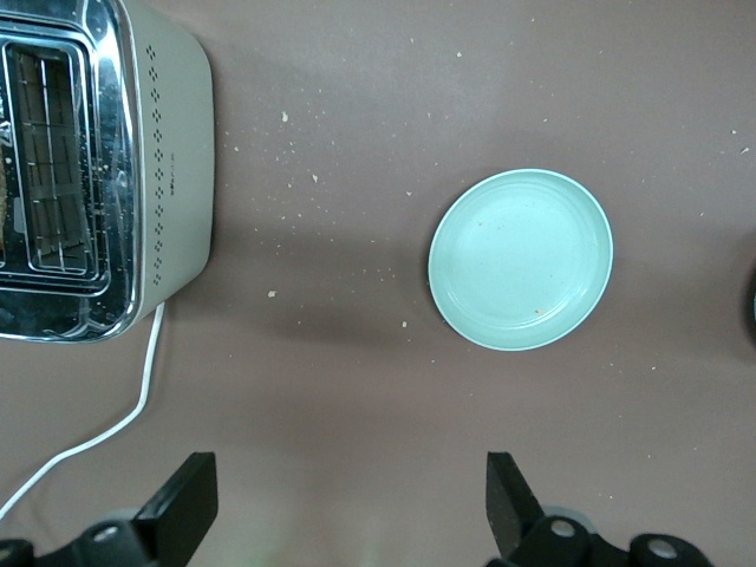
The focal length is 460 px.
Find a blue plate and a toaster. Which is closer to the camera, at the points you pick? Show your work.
Blue plate: pixel (523, 251), depth ≈ 49.8 cm
Toaster: pixel (109, 147), depth ≈ 28.2 cm
Depths: 28.2 < 49.8
Closer: toaster
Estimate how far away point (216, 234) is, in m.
0.48
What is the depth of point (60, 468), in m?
0.56
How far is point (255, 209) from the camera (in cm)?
47.7
